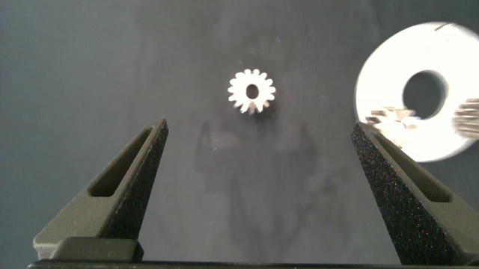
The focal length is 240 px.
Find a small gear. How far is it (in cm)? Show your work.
Location: (250, 81)
Endpoints: (236, 74), (265, 107)
Span in the image = sqrt((265 - 236)^2 + (107 - 74)^2) = 44 px
Real span: about 4.3 cm
Distance = focal length * real span / span in the image = 240 * 4.3 / 44 = 23.5 cm
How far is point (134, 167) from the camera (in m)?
0.088
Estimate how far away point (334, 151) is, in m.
0.265
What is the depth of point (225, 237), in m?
0.278
